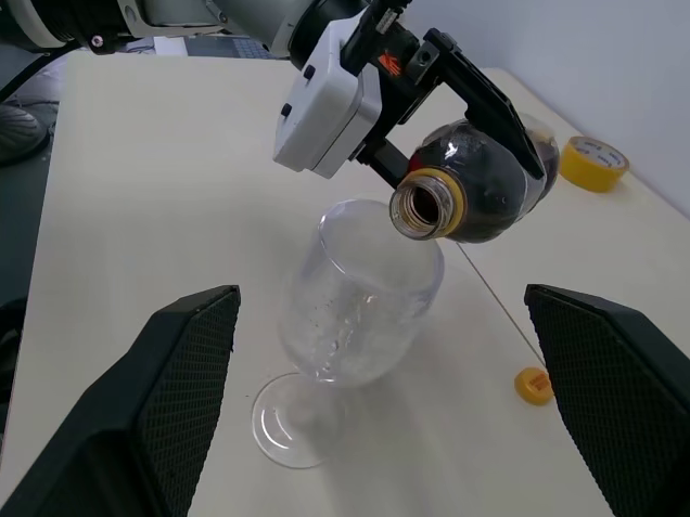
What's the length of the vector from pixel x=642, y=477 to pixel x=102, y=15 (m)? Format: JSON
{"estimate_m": 0.310}
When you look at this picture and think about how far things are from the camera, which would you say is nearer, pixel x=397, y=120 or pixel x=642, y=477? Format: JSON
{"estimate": "pixel x=642, y=477"}
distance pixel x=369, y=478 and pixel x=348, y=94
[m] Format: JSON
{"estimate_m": 0.240}
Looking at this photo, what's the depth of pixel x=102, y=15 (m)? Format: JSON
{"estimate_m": 0.244}
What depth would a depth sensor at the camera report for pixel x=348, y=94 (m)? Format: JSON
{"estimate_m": 0.163}
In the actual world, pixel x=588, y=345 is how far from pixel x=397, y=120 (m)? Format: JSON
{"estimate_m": 0.149}
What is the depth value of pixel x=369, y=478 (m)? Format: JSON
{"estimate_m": 0.283}
